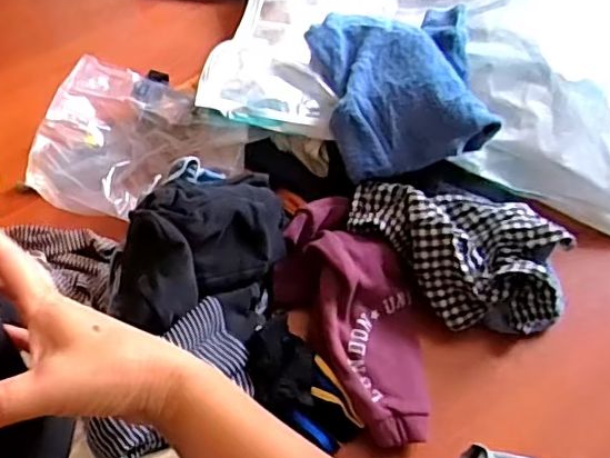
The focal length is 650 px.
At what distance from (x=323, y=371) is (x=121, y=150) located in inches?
19.15

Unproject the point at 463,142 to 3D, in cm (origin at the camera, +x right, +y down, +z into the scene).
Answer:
(20.8, -11.7, 94.8)

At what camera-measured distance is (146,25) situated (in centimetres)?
132.4

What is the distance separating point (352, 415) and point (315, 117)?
1.428 ft

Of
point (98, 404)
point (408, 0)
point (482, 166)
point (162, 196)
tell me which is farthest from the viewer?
point (408, 0)

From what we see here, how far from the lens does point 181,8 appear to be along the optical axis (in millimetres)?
1347

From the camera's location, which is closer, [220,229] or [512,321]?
[220,229]

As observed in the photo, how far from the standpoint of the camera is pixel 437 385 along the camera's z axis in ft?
2.951

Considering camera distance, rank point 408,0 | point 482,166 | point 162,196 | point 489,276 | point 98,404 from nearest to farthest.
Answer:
point 98,404 → point 162,196 → point 489,276 → point 482,166 → point 408,0

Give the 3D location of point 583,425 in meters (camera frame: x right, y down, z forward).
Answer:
(0.372, 0.270, 0.976)

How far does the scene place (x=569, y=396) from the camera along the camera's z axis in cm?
99.7

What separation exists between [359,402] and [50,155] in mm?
591

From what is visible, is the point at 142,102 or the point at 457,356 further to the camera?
the point at 142,102

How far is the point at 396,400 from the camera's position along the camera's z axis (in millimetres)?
846

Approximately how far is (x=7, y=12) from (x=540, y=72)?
1004mm

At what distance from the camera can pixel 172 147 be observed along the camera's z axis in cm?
99.3

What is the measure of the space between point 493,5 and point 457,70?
18.8 cm

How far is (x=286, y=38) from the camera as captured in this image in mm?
1229

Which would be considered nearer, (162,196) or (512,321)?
(162,196)

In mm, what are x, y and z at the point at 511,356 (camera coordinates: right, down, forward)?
(278, 178, 973)

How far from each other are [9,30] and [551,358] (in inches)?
44.66

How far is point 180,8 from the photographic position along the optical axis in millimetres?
1348

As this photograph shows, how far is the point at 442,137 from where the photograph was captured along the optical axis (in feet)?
3.122
